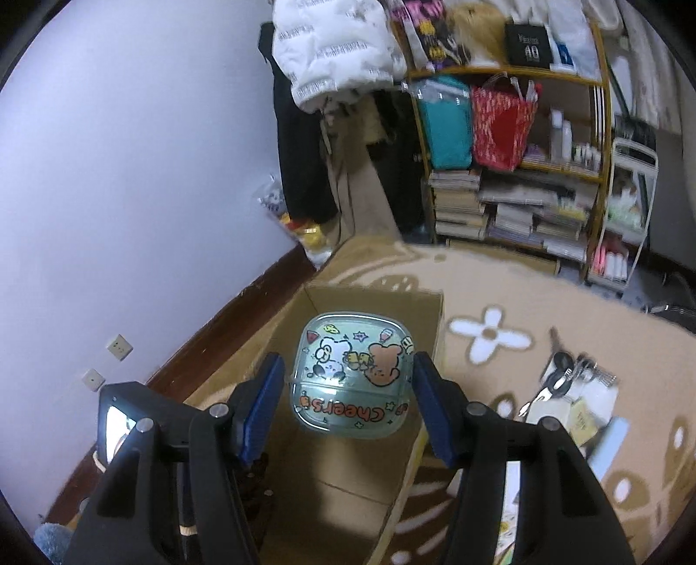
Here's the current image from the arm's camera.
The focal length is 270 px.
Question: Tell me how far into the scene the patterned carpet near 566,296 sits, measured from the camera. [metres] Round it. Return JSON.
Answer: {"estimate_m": 0.30}

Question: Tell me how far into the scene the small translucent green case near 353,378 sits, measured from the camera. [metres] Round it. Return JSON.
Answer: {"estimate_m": 0.10}

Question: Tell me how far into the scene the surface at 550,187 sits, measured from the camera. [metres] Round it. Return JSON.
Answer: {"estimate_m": 0.71}

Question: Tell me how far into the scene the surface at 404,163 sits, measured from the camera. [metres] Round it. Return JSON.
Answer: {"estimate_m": 0.99}

